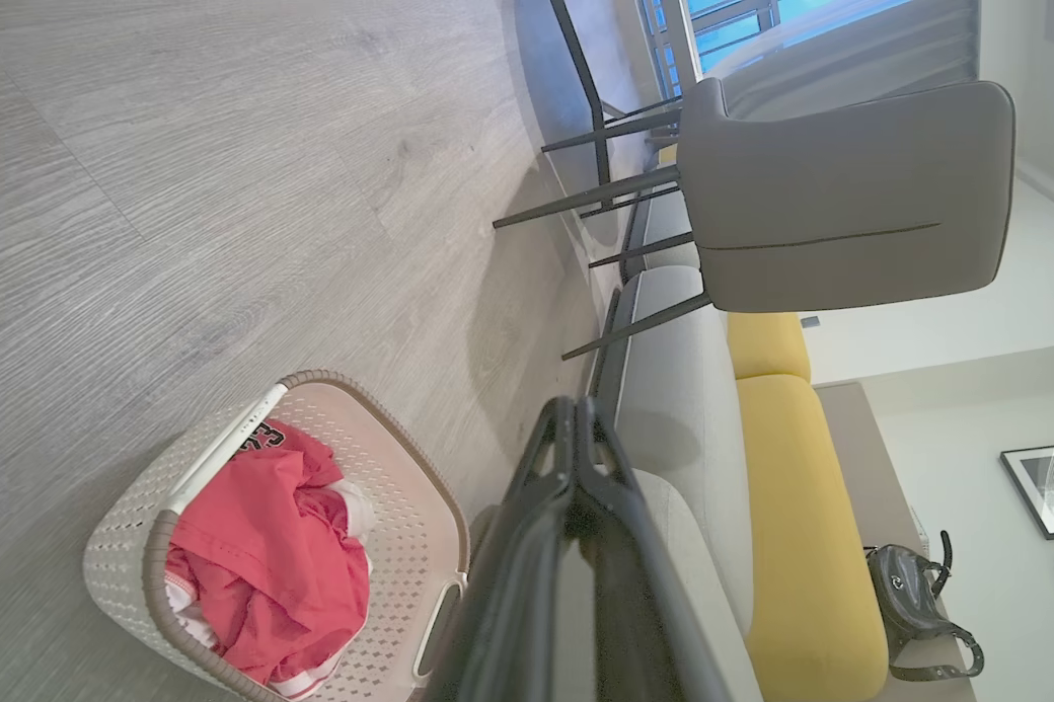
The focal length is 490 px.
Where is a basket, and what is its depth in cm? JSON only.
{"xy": [415, 543], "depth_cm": 55.4}
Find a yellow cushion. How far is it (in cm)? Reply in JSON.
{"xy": [816, 639], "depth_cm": 131.4}
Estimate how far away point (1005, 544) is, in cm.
181.5
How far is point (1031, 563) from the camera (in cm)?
172.8
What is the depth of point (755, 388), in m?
2.075
